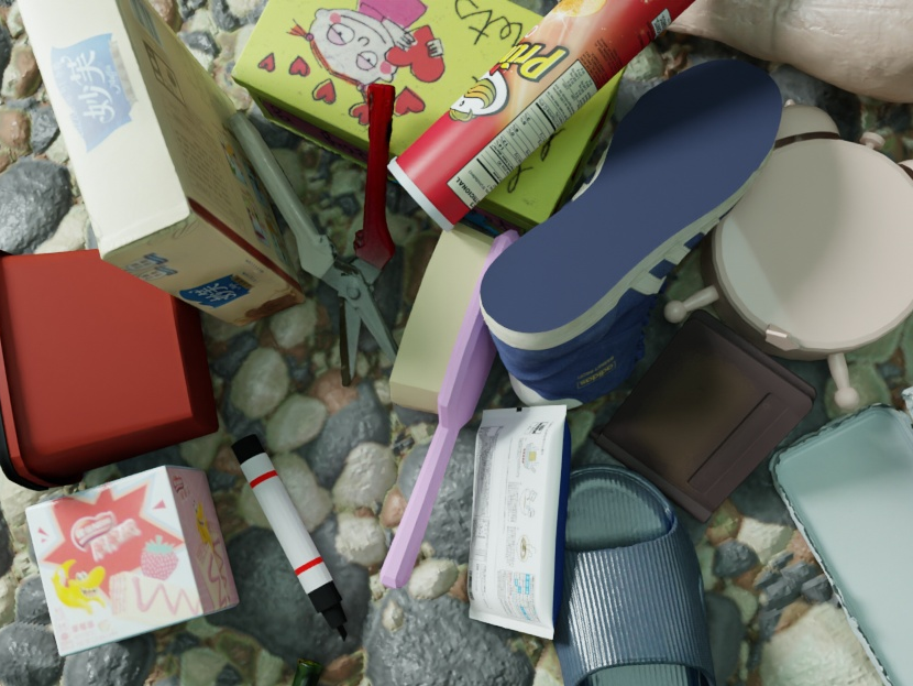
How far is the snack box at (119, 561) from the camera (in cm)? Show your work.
Edges: (39, 577), (221, 527)
Real size parallel to the image plane ≈ 11.8 cm
Apparent size = √((221 − 39)² + (577 − 527)²) = 189 px
Focal length ≈ 1010 px
Depth = focal length × real size / apparent size = 1010 × 11.8 / 189 = 63.1 cm
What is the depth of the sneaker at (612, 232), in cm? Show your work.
Edges: (775, 81), (509, 376)
Real size parallel to the image plane ≈ 24.1 cm
Apparent size = √((775 − 509)² + (376 − 81)²) = 397 px
Depth = focal length × real size / apparent size = 1010 × 24.1 / 397 = 61.3 cm
